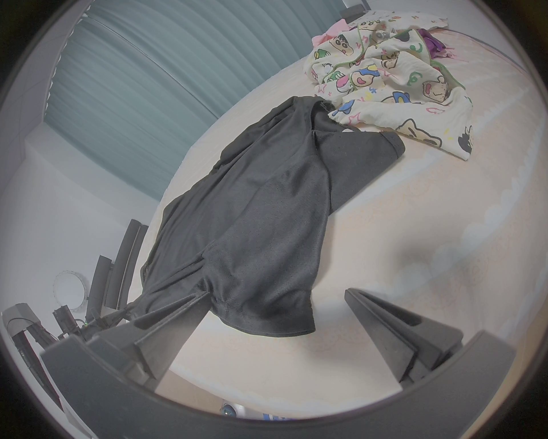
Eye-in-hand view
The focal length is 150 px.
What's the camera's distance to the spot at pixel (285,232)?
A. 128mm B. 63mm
A.
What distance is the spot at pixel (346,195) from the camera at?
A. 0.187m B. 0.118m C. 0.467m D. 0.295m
B.
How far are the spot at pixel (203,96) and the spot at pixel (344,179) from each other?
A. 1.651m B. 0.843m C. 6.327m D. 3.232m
A.
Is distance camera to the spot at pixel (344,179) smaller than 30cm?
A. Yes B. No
A.
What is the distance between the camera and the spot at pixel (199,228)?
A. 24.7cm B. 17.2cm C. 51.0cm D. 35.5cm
A.
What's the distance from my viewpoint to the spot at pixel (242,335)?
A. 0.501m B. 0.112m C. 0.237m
B.
